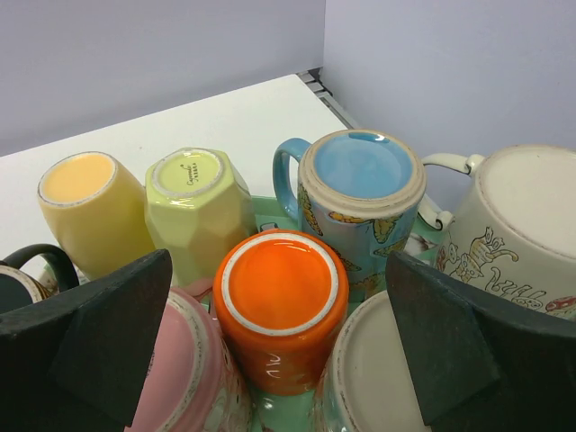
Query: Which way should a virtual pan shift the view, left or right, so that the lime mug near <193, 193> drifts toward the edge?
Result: right
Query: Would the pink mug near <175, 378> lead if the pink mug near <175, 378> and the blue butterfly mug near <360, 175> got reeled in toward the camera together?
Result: yes
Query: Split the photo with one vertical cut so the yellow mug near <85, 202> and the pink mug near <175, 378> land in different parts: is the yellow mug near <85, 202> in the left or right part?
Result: left
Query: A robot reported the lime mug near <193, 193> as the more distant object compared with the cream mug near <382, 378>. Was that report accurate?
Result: yes
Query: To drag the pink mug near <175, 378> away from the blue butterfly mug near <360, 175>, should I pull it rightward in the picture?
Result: no
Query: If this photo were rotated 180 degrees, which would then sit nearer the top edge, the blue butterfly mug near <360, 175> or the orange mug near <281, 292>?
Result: the orange mug
